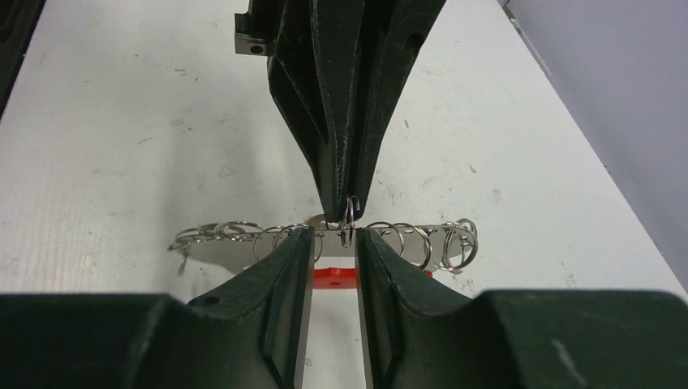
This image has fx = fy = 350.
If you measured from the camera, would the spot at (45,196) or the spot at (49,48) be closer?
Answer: the spot at (45,196)
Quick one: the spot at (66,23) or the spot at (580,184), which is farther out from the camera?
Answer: the spot at (580,184)
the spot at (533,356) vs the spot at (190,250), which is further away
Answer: the spot at (190,250)
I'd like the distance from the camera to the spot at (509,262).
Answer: approximately 13.8 in
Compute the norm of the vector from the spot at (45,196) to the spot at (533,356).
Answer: approximately 11.0 in
